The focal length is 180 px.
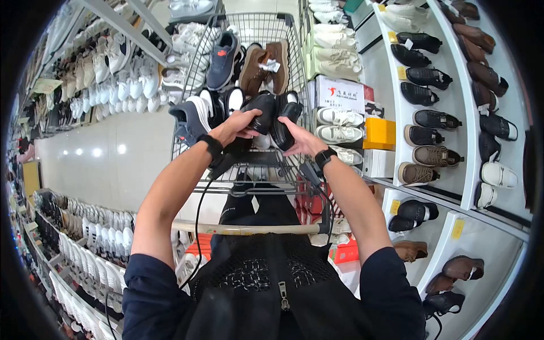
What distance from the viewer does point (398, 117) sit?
64.9 cm

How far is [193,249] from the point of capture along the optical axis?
3.644ft

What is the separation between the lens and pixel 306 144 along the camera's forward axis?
0.45 m

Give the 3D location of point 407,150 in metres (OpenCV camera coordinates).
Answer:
(0.665, -0.091, 0.658)

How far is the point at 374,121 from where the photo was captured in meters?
0.90

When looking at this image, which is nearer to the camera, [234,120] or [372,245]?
[372,245]

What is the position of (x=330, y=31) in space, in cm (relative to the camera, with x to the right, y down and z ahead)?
(37.5, -87.6, 80.9)

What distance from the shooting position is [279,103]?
567 millimetres

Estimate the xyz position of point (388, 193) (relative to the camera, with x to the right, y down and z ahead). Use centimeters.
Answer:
(60.5, 12.7, 75.6)

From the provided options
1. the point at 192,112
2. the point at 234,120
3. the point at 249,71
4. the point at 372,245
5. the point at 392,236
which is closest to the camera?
the point at 372,245

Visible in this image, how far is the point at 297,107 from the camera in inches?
21.09

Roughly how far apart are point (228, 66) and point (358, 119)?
2.341ft

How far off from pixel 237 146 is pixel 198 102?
21.7 cm

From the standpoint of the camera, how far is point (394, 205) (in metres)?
0.73

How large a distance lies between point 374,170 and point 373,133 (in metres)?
0.23

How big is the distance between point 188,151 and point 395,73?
37.19 inches

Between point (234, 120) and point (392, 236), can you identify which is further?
point (392, 236)

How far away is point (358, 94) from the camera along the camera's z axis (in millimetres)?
975

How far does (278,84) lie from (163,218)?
2.381 feet

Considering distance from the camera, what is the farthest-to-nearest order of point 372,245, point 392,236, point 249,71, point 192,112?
point 392,236, point 249,71, point 192,112, point 372,245

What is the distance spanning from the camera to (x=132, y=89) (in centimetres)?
77.5

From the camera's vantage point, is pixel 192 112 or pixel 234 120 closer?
pixel 234 120

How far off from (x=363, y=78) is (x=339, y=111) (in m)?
0.92
